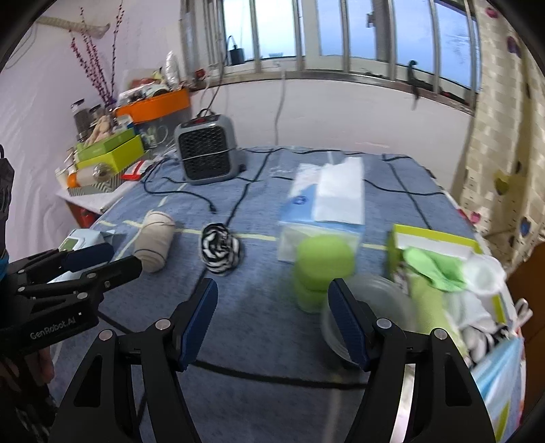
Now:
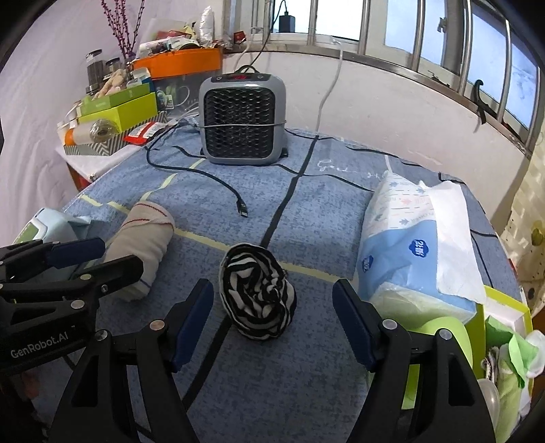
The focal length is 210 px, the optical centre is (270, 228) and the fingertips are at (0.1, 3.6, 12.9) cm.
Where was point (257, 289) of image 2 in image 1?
[218, 245]
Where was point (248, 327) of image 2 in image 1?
[214, 265]
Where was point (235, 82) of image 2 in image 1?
[196, 126]
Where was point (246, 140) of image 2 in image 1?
[212, 164]
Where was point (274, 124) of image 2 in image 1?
[228, 150]
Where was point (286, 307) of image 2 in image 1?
[233, 250]
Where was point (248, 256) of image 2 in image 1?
[213, 229]
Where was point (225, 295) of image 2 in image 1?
[202, 253]
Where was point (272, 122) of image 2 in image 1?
[226, 149]
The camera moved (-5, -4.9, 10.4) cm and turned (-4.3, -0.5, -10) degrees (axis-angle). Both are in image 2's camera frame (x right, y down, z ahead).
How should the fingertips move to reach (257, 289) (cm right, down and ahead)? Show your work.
Same point in image 1: (218, 245)
Lens distortion: small
Corrected for the turn = (218, 245) rotated by (4.3, 0.5, 10) degrees = (219, 220)
Shift in y = 220 - 289 = -69 px
Pixels from centre = 220 - 228 = -8 px
Depth = (focal length * move down - pixels from centre * move ahead) / shift = (210 * (-4.9) - (-8) * 10.4) / (-69) = (-1029 - (-83.2)) / (-69) = -945.8 / (-69) = 13.7 cm
Right of the camera = (x - centre x) * depth / focal length = (257 - 270) * 13.7 / 210 = -0.8 cm
Down from the camera = (y - centre y) * depth / focal length = (289 - 228) * 13.7 / 210 = 4.0 cm
From the fingertips = (right, down, depth) - fingertips = (-0.8, 4.0, 13.7) - (0.1, 3.6, 12.9) = (-0.9, 0.4, 0.8) cm
Between the fingers? maybe
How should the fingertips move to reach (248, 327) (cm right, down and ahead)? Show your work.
Same point in image 1: (214, 265)
Lens distortion: too large to triangulate
Estimated depth ≈ 11.9 cm
Right of the camera ≈ -1.4 cm
Down from the camera ≈ 6.1 cm
From the fingertips = (right, down, depth) - fingertips = (-1.4, 6.1, 11.9) - (0.1, 3.6, 12.9) = (-1.5, 2.5, -1.0) cm
Between the fingers? no
